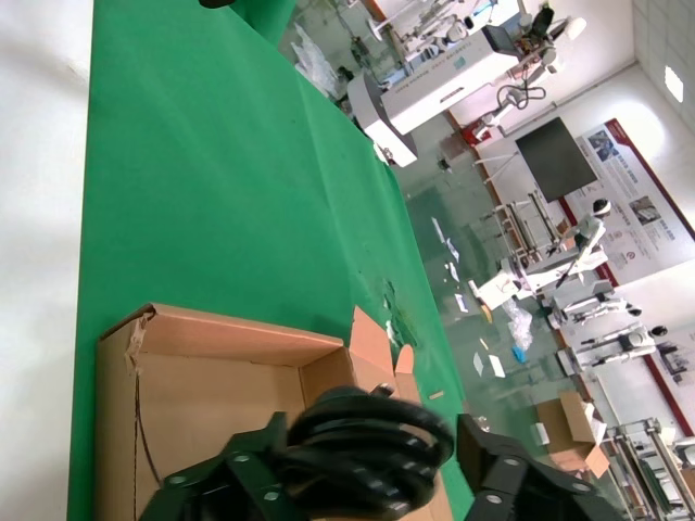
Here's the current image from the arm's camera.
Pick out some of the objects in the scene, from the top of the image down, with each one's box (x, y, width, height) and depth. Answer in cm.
white robot: [348, 8, 237, 158], 294.5 cm
clear plastic bag: [291, 24, 48, 75], 301.2 cm
black monitor screen: [516, 117, 80, 85], 632.7 cm
wall poster: [565, 119, 130, 165], 595.6 cm
white robot: [469, 199, 142, 111], 516.7 cm
clear plastic bag: [502, 298, 31, 54], 451.6 cm
open cardboard box: [96, 304, 356, 217], 27.4 cm
white robot: [577, 322, 91, 45], 579.1 cm
white paper piece: [489, 355, 17, 23], 351.3 cm
open cardboard box: [536, 391, 73, 87], 349.6 cm
white paper piece: [591, 418, 16, 26], 362.2 cm
white paper piece: [534, 422, 15, 23], 361.9 cm

